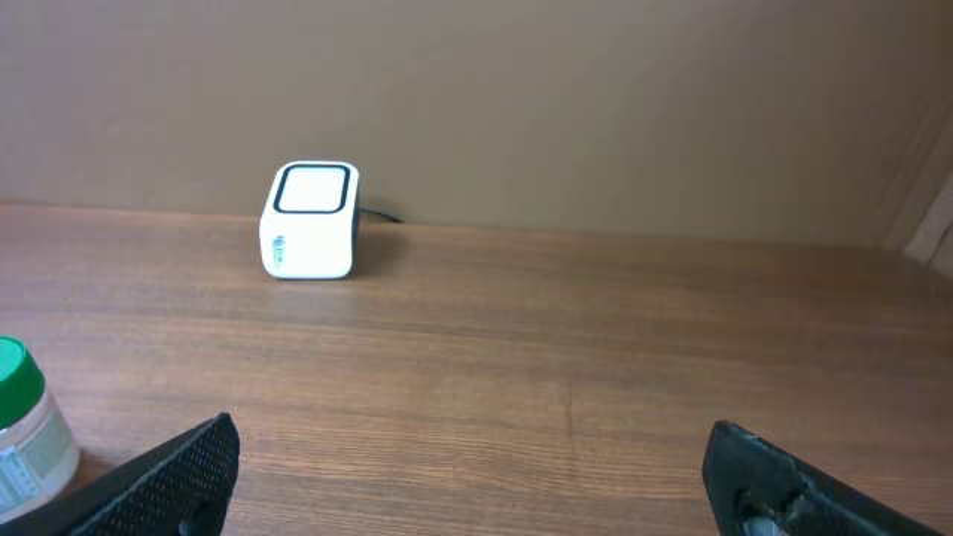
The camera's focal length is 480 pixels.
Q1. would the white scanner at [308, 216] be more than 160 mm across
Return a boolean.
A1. false

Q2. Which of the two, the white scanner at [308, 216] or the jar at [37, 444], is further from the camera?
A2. the white scanner

